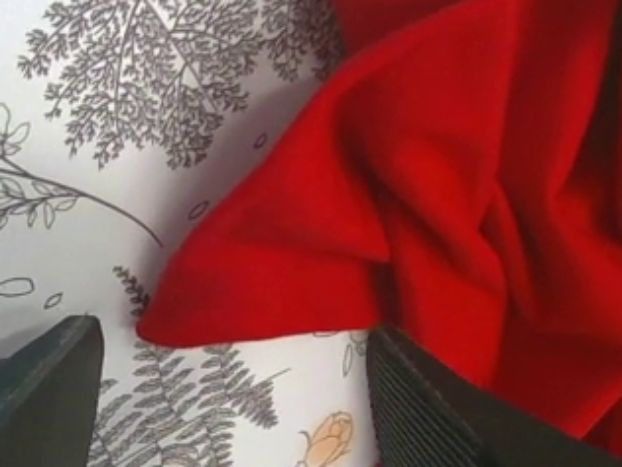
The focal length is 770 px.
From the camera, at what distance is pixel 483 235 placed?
21.4cm

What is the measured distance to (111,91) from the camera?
14.7 centimetres

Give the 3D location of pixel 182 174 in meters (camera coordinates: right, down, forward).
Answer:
(-0.028, -0.013, 0.164)

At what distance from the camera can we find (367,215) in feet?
0.61

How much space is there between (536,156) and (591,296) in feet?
0.13

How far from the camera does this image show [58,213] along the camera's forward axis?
14.7cm

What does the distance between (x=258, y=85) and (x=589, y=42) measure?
96 mm

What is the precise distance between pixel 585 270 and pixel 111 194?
127mm

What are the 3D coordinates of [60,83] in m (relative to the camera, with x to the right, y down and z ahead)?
(-0.047, -0.028, 0.140)

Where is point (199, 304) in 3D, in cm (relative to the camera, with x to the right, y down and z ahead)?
(-2.4, 1.5, 16.6)

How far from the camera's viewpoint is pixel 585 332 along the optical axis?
21.2 centimetres

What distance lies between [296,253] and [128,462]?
6.3 centimetres

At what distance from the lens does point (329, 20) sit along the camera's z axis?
0.18 m

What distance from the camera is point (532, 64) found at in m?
0.21

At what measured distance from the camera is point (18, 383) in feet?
0.34

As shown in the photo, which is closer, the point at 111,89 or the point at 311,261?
the point at 111,89

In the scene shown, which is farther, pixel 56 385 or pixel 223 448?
pixel 223 448

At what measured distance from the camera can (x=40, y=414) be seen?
0.10m

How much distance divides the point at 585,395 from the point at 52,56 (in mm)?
160

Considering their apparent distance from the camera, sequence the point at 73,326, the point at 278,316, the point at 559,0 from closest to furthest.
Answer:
the point at 73,326, the point at 278,316, the point at 559,0

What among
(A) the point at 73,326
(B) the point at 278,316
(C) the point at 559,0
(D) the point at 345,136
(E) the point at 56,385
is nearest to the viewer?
(E) the point at 56,385
